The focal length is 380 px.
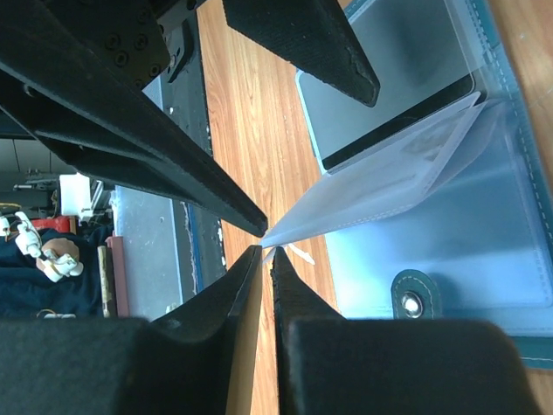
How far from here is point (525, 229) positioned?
116 mm

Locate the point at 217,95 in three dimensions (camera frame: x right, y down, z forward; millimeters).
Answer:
(-51, -97, 324)

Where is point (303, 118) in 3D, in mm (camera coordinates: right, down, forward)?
(16, -52, 217)

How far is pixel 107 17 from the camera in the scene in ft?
0.407

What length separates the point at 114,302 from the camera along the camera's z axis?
26.66 inches

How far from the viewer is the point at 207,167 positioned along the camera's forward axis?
0.351 ft

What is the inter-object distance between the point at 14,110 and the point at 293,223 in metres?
0.095

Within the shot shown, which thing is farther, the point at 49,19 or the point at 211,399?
the point at 49,19

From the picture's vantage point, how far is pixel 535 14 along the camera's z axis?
11.3cm

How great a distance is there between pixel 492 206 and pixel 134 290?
63.3 cm

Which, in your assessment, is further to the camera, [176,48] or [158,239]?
[158,239]

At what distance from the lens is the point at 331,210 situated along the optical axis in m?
0.121

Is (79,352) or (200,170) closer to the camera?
(79,352)

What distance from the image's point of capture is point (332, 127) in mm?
185

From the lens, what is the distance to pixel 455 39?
0.423ft

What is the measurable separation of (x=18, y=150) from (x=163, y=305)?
4164mm

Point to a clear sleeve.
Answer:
(386, 171)

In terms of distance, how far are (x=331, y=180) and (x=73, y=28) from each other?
0.112 m
